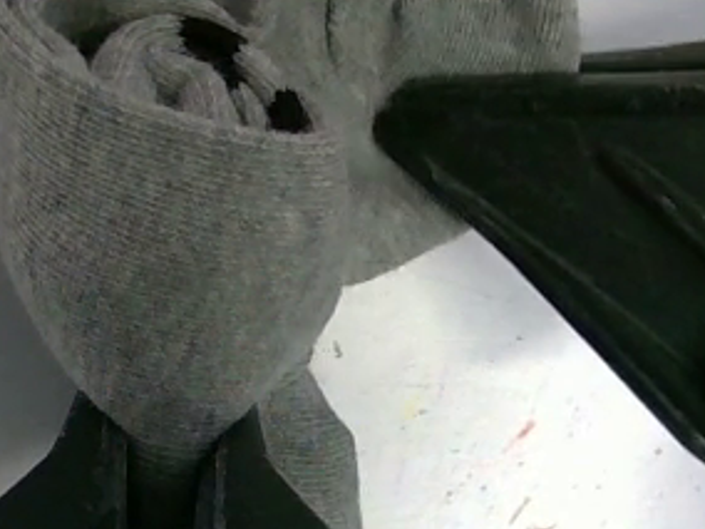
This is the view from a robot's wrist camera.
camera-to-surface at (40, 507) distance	90 mm.
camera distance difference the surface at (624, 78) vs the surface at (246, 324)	41 mm.
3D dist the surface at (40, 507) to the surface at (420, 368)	140 mm.
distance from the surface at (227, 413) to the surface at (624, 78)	82 mm.
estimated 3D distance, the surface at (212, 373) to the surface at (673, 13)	164 mm.
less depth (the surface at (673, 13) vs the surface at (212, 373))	The surface at (212, 373).
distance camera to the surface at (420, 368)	222 mm.
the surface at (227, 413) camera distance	121 mm.
